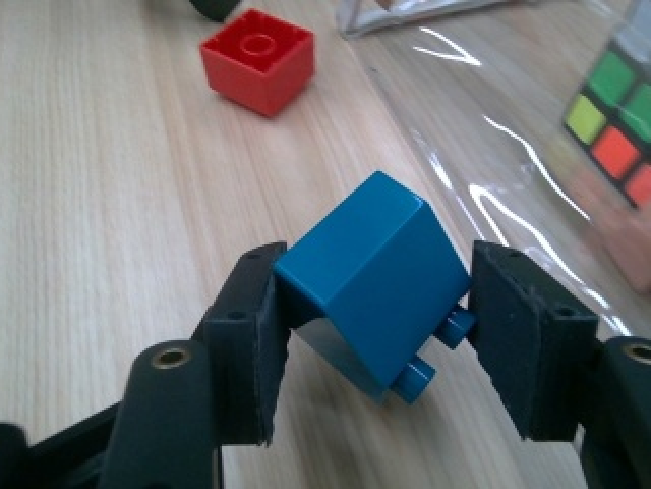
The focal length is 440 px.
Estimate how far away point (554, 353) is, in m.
0.07
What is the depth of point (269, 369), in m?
0.07
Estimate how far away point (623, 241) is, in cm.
14.0
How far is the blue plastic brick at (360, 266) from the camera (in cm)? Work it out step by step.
Physical size ~ 3.1 cm
Edges: (321, 223), (425, 338)
Apparent size = sqrt((425 - 321)**2 + (338 - 223)**2) = 155 px
Depth = focal length * physical size / apparent size = 440 * 3.1 / 155 = 8.8 cm
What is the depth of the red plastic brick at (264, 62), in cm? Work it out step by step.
Physical size ~ 3.8 cm
Edges: (213, 37), (304, 82)
Apparent size = sqrt((304 - 213)**2 + (82 - 37)**2) = 102 px
Depth = focal length * physical size / apparent size = 440 * 3.8 / 102 = 16.4 cm
